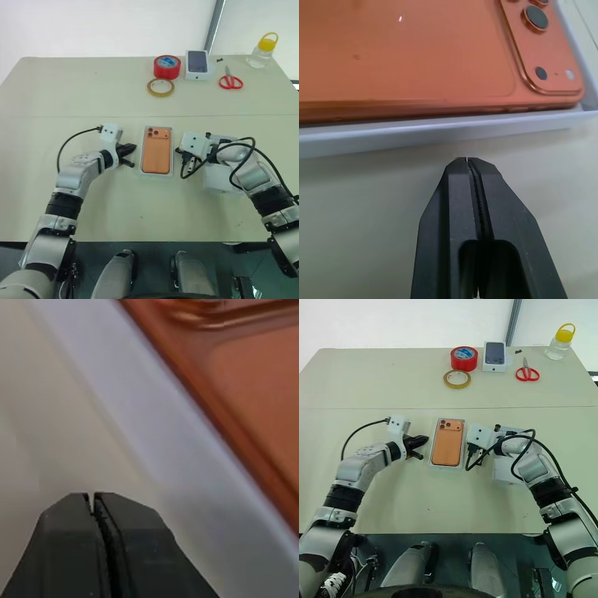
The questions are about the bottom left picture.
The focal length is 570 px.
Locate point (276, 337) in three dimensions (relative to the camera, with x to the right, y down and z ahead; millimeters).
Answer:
(27, -24, 132)

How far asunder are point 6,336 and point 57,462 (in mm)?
34

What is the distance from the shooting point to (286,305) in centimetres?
14.1

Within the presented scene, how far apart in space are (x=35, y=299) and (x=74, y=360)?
1.9 cm

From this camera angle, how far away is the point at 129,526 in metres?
0.080

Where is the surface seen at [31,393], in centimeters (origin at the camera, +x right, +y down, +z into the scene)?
(-2.5, -1.2, 11.9)

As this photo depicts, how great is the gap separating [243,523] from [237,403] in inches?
0.91

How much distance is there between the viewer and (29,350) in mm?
125

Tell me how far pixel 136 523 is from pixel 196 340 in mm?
51

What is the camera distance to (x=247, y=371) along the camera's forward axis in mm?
121

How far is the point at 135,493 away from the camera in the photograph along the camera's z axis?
11.5 cm

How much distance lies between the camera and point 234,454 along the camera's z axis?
0.110 metres

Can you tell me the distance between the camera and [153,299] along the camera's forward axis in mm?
121

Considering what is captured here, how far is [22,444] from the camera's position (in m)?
0.111

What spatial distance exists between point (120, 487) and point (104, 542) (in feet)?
0.121

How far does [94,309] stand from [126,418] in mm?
24

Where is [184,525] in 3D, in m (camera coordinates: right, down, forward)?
(0.006, 0.015, 0.116)

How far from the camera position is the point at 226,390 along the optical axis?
114 mm
